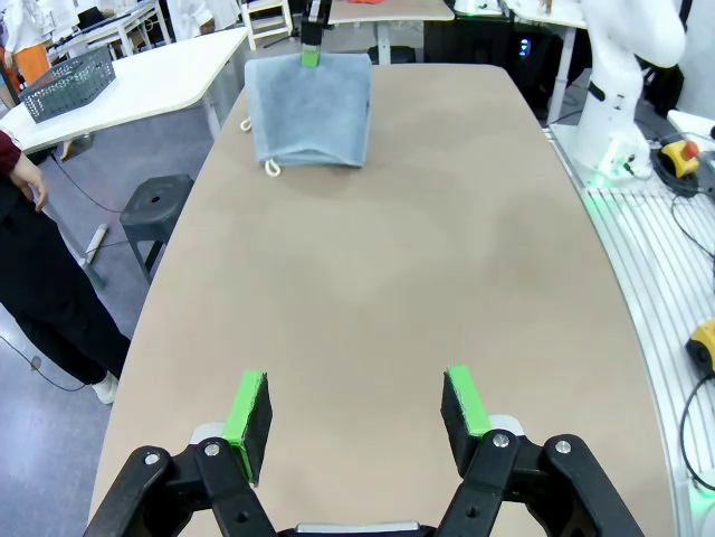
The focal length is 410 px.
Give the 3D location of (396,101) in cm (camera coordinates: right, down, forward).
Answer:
(7.6, -33.1, 72.3)

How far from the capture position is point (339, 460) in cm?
34.2

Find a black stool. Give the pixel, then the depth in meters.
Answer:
[151,213], 1.319 meters

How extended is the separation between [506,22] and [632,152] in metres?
1.177

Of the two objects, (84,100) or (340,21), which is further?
(340,21)

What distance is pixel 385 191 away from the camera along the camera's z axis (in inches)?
22.05

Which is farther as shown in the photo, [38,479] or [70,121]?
[38,479]

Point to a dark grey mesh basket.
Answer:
(69, 83)

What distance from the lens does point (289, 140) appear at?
582 millimetres

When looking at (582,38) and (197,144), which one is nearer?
(582,38)

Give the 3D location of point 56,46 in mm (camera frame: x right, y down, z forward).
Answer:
(-2674, -2037, 2463)

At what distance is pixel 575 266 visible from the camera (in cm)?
45.2

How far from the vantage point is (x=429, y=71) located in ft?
2.644

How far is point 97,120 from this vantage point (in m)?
0.887

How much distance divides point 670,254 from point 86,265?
214.1 cm

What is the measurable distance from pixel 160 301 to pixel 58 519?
52.69 inches

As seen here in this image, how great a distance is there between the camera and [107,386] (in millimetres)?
1287

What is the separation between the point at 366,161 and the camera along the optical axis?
60.7 cm

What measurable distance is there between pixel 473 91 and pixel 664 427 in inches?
27.49
